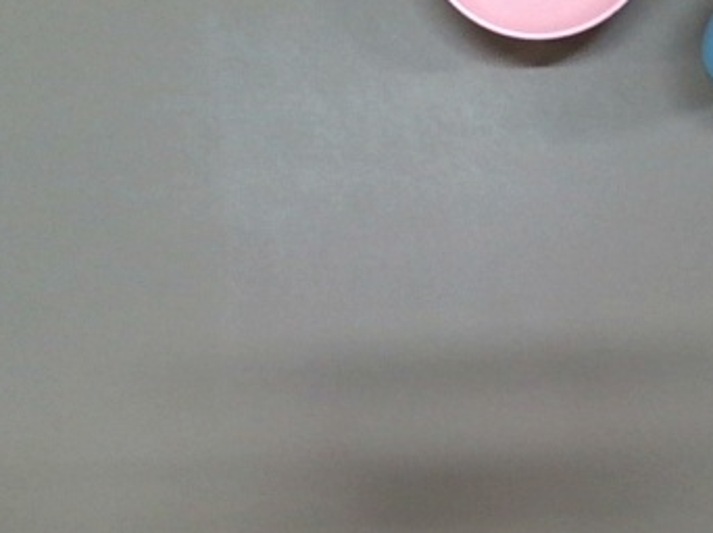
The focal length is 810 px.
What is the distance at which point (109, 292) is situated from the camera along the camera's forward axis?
53.6 centimetres

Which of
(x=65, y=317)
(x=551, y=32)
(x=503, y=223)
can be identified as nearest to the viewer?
(x=551, y=32)

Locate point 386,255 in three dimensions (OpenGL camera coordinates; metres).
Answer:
(0.020, 0.006, -0.514)

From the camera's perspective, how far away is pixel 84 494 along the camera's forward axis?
0.546 metres

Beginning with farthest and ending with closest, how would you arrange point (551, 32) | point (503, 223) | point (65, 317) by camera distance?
point (65, 317)
point (503, 223)
point (551, 32)

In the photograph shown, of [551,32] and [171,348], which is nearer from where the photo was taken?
[551,32]

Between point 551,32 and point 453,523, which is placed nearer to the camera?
point 551,32

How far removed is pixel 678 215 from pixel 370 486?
0.262 metres

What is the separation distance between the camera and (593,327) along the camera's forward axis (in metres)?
0.502

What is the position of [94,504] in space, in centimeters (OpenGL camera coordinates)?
(-17.7, -16.2, -54.5)

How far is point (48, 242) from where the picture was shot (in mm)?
538

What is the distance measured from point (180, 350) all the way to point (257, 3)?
0.729 ft

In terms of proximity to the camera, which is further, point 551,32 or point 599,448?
point 599,448

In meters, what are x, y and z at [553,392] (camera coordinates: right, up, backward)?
(0.127, -0.081, -0.507)

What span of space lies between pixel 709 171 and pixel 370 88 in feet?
0.705

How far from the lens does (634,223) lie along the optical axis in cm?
49.6

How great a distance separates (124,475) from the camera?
542 millimetres

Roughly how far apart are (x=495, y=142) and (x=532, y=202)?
0.143 feet

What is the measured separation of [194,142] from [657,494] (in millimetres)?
373

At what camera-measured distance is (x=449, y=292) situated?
0.511 metres

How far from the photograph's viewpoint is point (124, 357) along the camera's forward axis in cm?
53.7

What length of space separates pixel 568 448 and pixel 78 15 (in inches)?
16.18

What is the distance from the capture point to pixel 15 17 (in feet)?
1.748
